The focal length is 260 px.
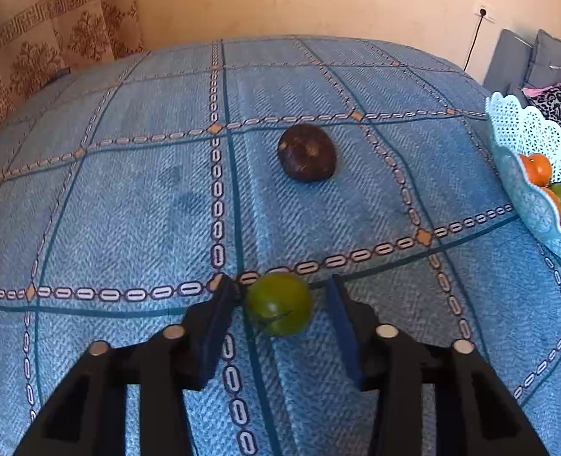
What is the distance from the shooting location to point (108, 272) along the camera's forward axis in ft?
0.413

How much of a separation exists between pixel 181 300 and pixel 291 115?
0.561ft

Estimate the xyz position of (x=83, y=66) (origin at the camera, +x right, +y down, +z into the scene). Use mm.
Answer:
(-502, -399, 429)

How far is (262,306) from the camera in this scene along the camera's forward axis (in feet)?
0.346

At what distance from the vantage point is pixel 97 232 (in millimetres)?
139

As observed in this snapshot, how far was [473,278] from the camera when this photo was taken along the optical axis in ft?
0.440

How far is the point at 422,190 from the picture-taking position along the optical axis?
0.566 feet

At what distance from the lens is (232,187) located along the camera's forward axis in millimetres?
167

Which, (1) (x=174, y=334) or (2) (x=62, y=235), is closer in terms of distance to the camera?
(1) (x=174, y=334)

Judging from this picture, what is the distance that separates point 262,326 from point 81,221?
5.45 inches

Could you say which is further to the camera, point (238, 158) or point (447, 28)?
point (447, 28)

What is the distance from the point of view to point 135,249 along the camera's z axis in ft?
0.446

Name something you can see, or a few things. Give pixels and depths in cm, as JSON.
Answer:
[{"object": "green fruit", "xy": [278, 303], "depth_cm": 10.5}, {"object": "dark brown fruit", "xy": [307, 152], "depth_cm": 16.0}, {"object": "table", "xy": [111, 209], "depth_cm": 14.9}]

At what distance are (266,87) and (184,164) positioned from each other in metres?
0.126

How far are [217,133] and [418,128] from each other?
183 millimetres

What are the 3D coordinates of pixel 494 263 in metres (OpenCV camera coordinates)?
(0.150, 0.027, 0.140)

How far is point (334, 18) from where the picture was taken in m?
0.773
